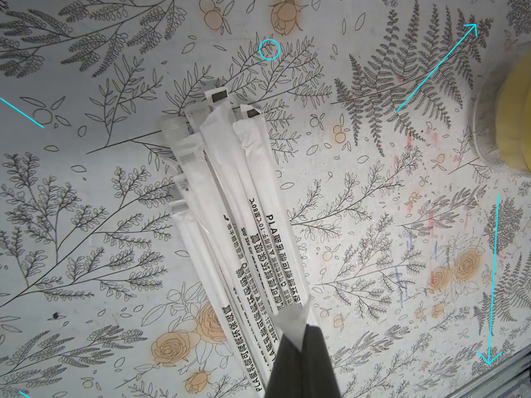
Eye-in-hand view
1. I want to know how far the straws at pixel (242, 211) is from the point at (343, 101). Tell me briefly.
approx 10.6 cm
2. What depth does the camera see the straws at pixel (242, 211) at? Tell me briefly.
Somewhere near 17.6 cm.
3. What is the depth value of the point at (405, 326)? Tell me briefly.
25.2 cm.
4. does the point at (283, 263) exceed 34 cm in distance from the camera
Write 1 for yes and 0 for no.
0
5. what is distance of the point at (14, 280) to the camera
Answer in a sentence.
The depth is 17.0 cm.
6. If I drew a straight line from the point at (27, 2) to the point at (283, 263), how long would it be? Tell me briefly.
19.6 cm or so.
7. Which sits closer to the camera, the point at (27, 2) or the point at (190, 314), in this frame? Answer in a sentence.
That would be the point at (27, 2).
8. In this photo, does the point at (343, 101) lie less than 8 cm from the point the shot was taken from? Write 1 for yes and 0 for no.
0
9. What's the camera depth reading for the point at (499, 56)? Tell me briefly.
Looks like 19.6 cm.
